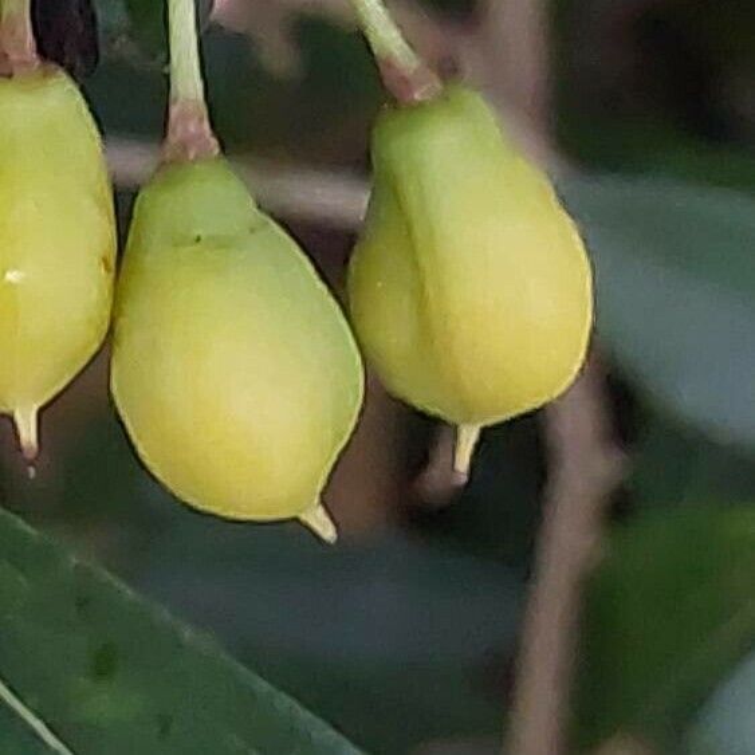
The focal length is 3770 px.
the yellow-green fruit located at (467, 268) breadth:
8 millimetres
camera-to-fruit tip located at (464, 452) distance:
129 millimetres
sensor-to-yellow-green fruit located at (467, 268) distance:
125 millimetres
